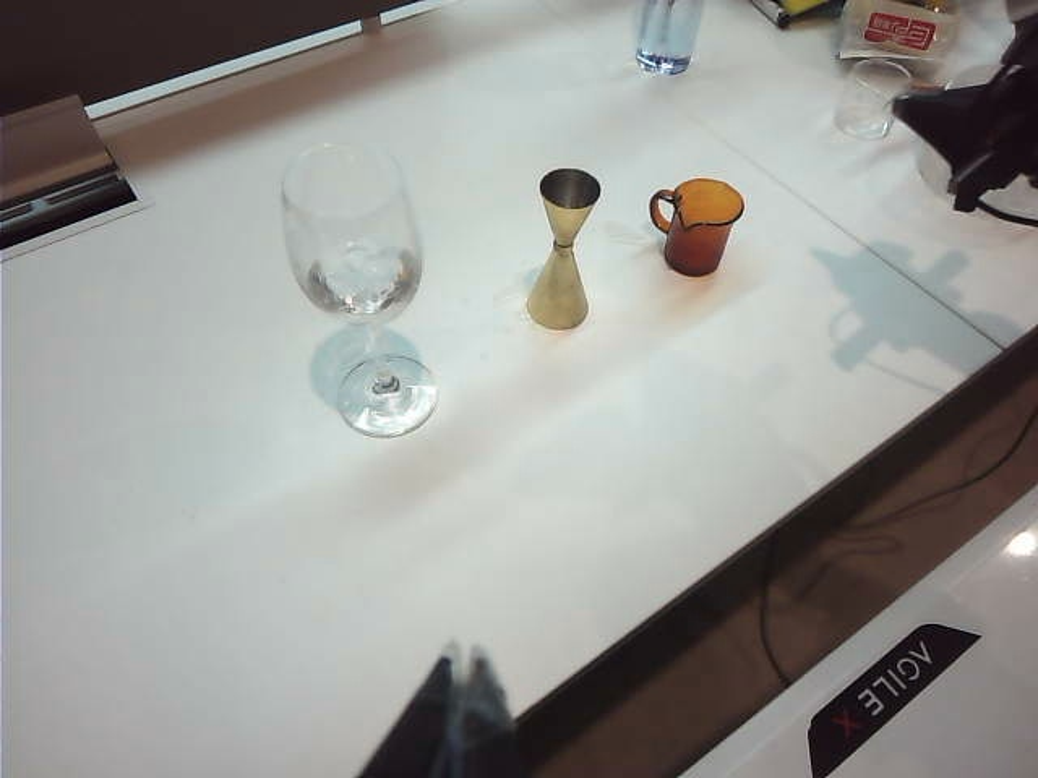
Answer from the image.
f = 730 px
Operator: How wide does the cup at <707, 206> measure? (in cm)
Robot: 6.6
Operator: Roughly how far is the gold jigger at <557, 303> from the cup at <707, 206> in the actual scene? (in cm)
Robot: 15.5
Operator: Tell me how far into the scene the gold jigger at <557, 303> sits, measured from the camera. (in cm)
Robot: 59.0
